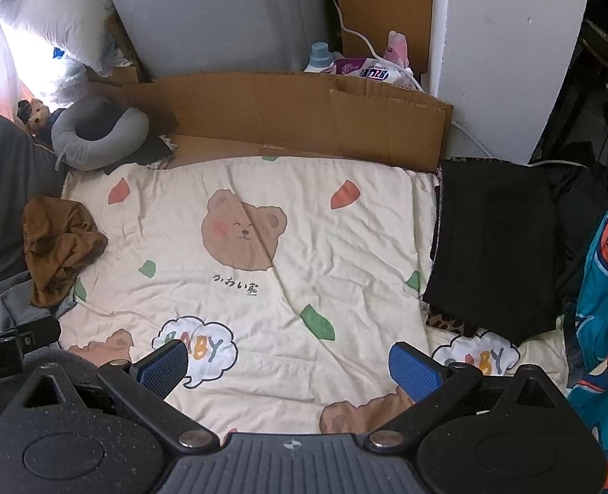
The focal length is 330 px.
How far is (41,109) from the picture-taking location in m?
0.658

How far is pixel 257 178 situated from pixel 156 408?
2.325ft

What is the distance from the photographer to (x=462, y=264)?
0.503 m

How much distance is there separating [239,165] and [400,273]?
0.462 m

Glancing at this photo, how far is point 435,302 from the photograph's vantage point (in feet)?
1.643

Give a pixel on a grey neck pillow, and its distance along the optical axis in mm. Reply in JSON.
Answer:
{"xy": [96, 133], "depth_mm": 746}

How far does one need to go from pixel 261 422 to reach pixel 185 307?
269mm

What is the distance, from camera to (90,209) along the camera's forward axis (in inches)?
28.18

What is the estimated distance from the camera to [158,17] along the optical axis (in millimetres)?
570

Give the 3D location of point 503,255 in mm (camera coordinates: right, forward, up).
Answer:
(358, 500, -10)

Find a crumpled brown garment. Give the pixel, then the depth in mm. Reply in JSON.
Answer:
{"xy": [59, 247], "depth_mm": 629}

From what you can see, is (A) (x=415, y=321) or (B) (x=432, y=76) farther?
(B) (x=432, y=76)

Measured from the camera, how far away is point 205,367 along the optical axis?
0.526 m

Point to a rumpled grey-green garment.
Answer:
[5, 299]

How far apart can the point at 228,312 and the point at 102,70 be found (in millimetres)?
723

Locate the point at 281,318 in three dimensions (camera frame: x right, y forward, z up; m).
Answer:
(-0.040, 0.564, -0.127)

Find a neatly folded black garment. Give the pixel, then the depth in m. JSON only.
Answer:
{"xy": [494, 247], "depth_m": 0.504}

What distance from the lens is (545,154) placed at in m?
0.683

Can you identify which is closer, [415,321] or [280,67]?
[415,321]

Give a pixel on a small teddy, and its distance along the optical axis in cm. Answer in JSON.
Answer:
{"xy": [37, 113], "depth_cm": 64.6}

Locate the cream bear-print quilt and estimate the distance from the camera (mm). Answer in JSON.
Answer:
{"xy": [319, 242], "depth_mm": 634}

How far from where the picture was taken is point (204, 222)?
694 millimetres
